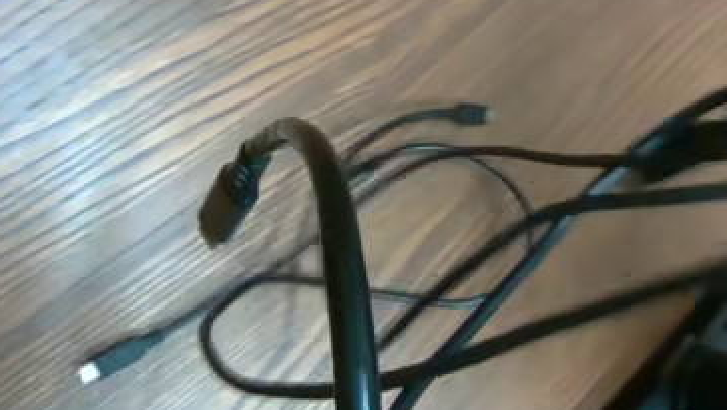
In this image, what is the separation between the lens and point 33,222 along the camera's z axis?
0.30 metres

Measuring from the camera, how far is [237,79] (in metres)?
0.35

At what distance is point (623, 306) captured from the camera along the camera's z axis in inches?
19.05

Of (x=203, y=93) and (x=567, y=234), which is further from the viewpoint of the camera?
(x=567, y=234)

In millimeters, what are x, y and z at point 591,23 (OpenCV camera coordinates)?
(163, -129, 474)

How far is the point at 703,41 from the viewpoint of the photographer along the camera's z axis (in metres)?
0.53

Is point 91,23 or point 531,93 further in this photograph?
point 531,93

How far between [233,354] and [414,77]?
0.20 meters

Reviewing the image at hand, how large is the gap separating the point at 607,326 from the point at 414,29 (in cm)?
25.7

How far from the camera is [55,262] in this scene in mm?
307

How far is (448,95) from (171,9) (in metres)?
0.17

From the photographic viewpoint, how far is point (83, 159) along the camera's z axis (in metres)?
0.32

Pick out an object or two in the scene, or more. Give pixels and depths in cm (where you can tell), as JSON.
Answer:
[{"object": "cables", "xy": [348, 294]}, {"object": "small light-tipped plug", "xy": [101, 370], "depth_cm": 31.3}, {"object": "dark plug", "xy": [225, 210]}]

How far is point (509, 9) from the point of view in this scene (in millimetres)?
440

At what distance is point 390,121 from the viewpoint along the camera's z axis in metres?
0.40

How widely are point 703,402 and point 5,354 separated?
0.43 metres

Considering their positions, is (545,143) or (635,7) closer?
(545,143)

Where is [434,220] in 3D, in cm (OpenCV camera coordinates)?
(4.4, 1.0, 40.7)
